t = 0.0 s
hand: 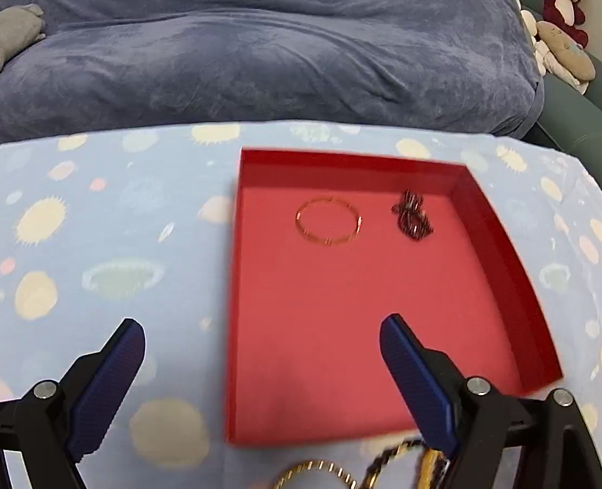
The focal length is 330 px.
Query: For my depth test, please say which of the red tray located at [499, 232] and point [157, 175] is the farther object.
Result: Point [157, 175].
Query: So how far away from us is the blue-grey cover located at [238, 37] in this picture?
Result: 0.731 metres.
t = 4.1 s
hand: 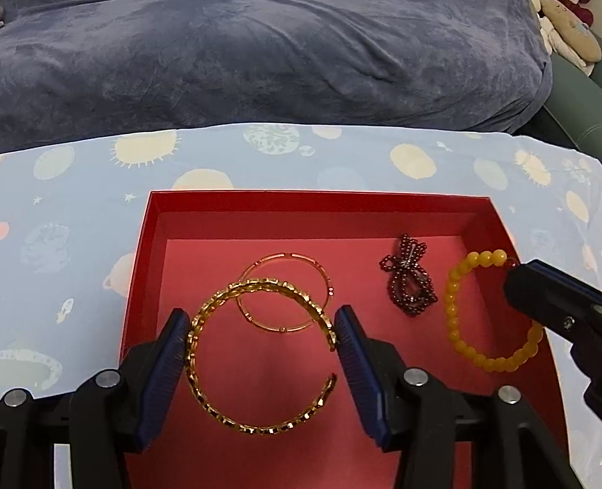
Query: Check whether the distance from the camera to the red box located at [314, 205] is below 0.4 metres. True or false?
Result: True.
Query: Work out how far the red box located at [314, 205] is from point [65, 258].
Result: 0.184 metres.
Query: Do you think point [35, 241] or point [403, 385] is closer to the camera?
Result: Point [403, 385].
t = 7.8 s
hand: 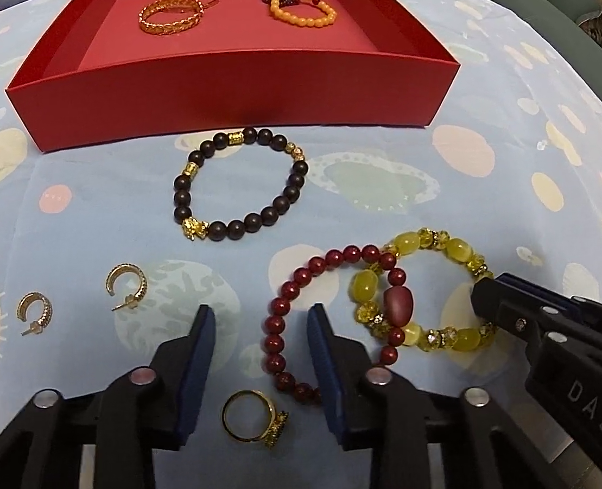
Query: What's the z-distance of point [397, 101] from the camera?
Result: 0.172 metres.
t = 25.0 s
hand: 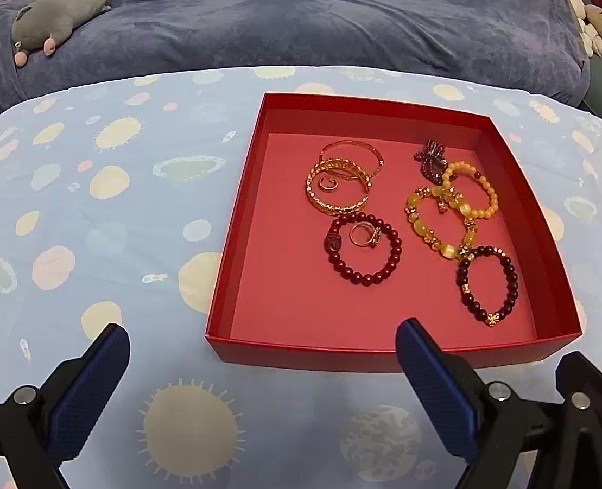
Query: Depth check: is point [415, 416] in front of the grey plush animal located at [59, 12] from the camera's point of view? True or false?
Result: True.
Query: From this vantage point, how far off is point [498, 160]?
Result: 0.289 metres.
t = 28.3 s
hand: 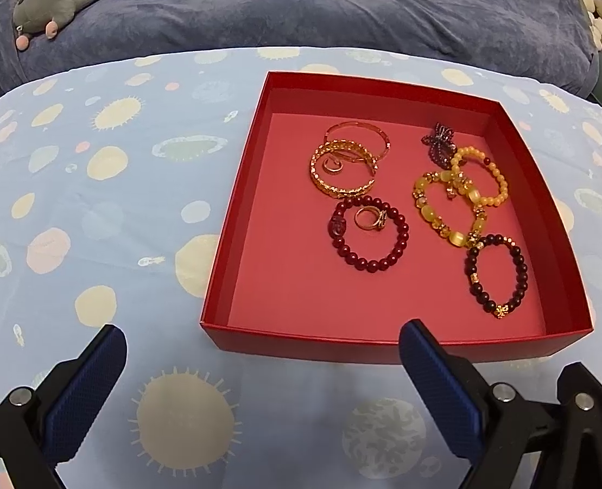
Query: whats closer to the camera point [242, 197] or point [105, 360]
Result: Point [105, 360].
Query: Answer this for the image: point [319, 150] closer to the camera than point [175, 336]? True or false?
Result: False.
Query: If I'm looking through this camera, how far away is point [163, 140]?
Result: 0.302 metres.
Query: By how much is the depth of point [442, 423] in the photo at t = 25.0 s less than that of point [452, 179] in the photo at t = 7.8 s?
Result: 0.101 metres.
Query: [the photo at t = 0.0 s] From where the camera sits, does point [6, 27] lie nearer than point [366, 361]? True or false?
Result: False.
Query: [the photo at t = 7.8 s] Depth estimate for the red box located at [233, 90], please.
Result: 0.146 metres.
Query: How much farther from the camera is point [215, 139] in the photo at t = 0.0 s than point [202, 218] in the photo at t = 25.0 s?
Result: 0.105 metres.
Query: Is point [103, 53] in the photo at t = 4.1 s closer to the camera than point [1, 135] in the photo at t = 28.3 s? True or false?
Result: False.
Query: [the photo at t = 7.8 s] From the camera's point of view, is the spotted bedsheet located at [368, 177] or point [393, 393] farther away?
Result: The spotted bedsheet located at [368, 177].
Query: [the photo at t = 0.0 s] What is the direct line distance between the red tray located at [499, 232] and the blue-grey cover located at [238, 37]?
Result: 0.771 metres.
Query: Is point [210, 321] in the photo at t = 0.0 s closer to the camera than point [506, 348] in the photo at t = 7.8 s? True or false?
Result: False.
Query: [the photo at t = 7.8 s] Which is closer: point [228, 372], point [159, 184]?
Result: Point [228, 372].
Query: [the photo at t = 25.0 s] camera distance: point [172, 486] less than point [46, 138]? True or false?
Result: True.
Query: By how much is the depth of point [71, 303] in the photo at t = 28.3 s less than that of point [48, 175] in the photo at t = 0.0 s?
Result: 0.105 metres.
